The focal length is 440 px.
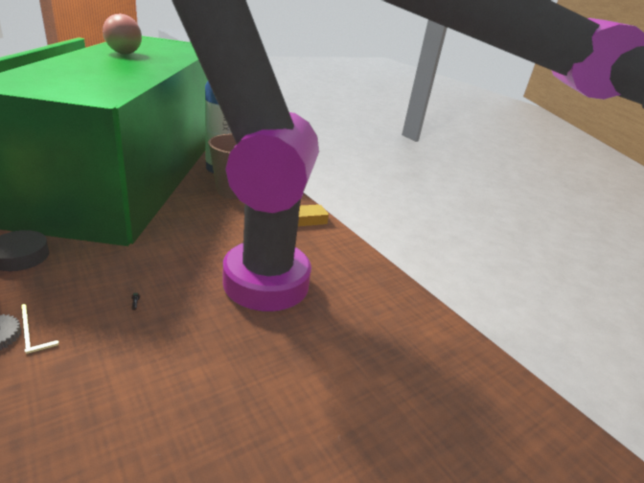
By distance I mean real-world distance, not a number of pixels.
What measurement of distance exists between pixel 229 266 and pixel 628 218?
8.768 feet

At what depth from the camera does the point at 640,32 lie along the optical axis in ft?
1.542

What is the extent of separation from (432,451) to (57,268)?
0.435m

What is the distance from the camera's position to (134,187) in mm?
534

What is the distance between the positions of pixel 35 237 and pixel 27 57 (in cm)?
36.4

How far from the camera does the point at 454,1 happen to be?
0.418 meters

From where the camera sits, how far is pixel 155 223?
60.1 centimetres

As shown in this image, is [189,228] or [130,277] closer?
[130,277]

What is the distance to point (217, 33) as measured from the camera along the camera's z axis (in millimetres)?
357

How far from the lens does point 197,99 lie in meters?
0.754

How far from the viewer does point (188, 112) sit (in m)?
0.710

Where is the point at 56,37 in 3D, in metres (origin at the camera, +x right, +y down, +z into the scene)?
(-0.927, -0.709, 1.509)

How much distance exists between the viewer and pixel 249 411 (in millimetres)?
370

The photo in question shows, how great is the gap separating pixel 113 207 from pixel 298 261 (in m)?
0.230

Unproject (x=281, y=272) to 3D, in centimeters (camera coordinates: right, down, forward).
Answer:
(-4.5, 3.4, 47.9)

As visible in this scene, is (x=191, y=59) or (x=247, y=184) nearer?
(x=247, y=184)

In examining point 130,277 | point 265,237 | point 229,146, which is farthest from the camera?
point 229,146
